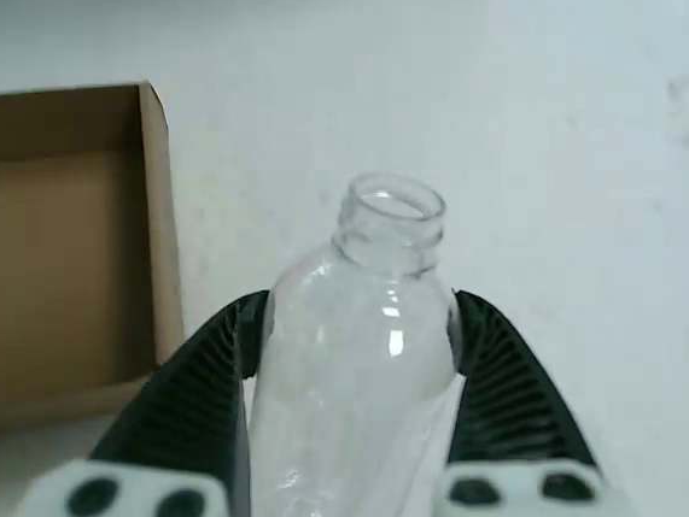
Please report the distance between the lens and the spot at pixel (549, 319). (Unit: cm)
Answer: That's 30.8 cm.
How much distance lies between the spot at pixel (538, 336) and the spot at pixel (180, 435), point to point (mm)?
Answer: About 253 mm apart.
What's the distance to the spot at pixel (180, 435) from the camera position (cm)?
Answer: Approximately 9.0 cm.
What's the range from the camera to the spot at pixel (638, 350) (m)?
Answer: It's 0.304 m away.
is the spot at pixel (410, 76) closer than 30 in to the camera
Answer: yes
